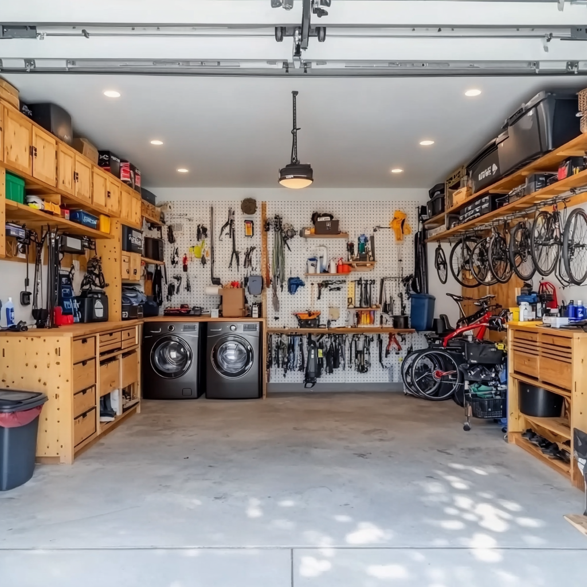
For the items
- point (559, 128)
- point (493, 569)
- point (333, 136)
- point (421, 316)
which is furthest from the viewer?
point (421, 316)

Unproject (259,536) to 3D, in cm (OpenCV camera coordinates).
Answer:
(-18, 131, 252)

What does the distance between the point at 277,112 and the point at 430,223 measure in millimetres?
3332

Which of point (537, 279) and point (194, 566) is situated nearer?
point (194, 566)

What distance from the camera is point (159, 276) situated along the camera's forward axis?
677cm

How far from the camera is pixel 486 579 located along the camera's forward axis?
7.02 ft

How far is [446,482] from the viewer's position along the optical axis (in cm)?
326

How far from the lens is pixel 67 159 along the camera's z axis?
411 cm

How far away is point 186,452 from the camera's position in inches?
156

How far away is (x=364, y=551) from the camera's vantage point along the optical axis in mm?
2377

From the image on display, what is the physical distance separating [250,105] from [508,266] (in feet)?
10.7

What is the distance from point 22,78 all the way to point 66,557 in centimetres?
320

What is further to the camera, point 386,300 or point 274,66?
point 386,300

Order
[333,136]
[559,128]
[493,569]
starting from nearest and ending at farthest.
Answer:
1. [493,569]
2. [559,128]
3. [333,136]

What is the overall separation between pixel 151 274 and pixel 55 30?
4.14 meters

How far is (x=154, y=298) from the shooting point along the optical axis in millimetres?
6738

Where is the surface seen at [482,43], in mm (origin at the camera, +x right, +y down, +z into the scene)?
(1247, -1644, 3096)

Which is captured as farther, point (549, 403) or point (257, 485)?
point (549, 403)

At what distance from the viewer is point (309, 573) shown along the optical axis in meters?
2.19

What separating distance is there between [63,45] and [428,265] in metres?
5.37

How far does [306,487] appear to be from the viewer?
10.5ft

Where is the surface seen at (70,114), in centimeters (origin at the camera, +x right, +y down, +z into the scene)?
(-197, -158, 416)

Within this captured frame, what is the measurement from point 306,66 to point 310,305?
406 cm
